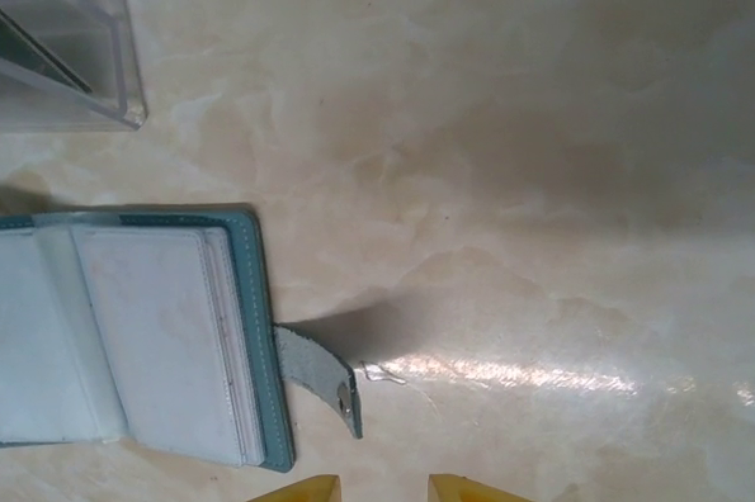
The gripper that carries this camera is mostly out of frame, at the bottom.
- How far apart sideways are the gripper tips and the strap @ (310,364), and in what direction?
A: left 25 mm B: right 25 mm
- A
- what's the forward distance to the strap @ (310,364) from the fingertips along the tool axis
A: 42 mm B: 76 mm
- B
